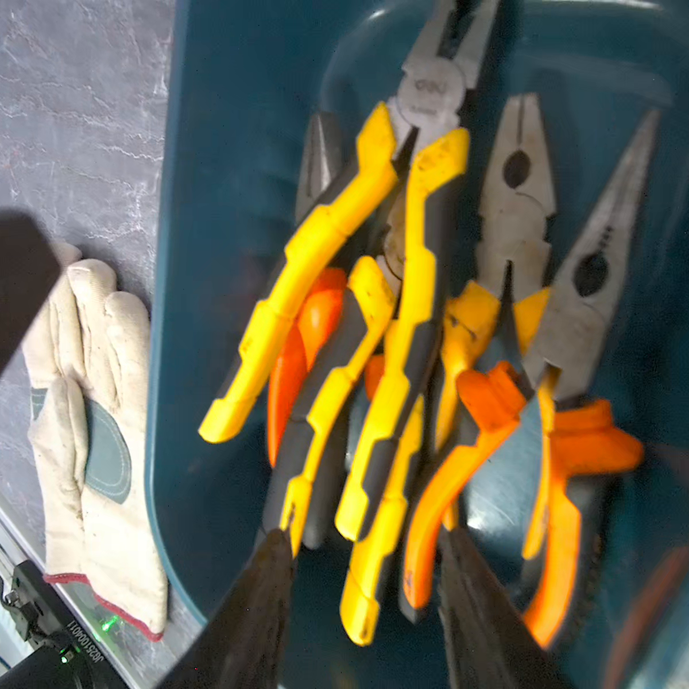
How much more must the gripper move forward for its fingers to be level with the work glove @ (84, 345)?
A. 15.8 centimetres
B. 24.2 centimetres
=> A. 15.8 centimetres
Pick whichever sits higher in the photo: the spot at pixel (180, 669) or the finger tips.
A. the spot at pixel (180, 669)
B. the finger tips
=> B. the finger tips
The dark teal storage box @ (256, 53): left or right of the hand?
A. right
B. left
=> B. left
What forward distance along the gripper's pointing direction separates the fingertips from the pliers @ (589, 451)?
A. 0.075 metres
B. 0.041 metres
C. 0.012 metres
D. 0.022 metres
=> D. 0.022 metres
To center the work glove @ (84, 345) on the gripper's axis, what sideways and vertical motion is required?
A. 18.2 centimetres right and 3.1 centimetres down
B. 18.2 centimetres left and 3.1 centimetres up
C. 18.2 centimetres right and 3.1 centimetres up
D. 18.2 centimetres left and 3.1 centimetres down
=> D. 18.2 centimetres left and 3.1 centimetres down
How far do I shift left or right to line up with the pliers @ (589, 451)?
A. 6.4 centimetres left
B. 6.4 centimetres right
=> B. 6.4 centimetres right
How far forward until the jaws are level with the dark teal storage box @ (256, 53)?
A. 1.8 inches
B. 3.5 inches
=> B. 3.5 inches
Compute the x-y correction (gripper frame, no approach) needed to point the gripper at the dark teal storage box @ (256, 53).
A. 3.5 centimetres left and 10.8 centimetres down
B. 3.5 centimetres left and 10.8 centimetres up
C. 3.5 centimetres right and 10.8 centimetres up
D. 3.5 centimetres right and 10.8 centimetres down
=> B. 3.5 centimetres left and 10.8 centimetres up
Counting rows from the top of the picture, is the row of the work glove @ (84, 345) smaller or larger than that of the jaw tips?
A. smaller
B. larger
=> A. smaller
